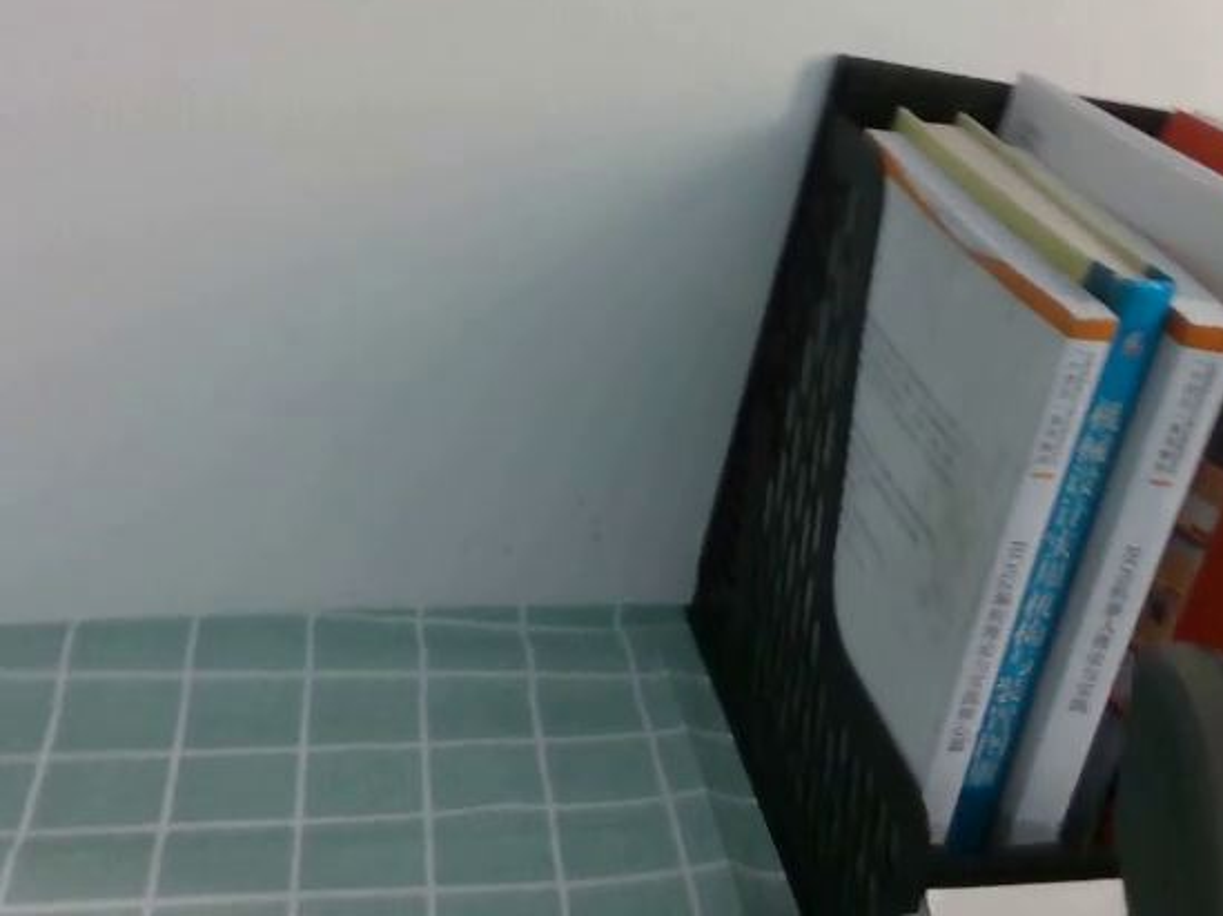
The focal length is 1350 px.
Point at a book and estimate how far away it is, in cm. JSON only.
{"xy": [983, 342], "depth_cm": 41.9}
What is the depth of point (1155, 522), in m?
0.412
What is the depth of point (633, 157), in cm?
56.9
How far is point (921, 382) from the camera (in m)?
0.461
